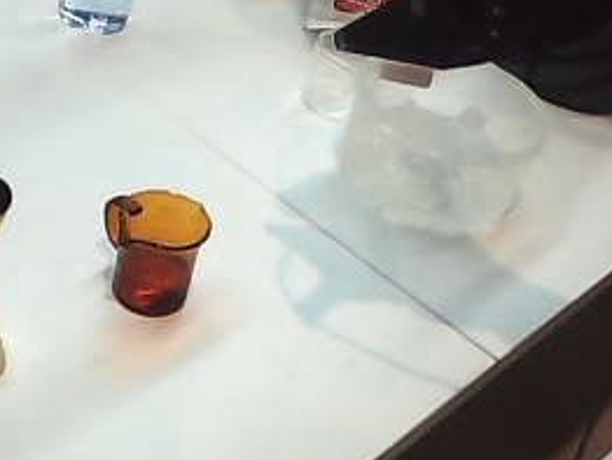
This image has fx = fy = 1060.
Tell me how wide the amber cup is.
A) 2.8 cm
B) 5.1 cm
B
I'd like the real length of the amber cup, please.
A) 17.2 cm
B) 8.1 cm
B
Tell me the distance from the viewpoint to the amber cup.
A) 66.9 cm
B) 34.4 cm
A
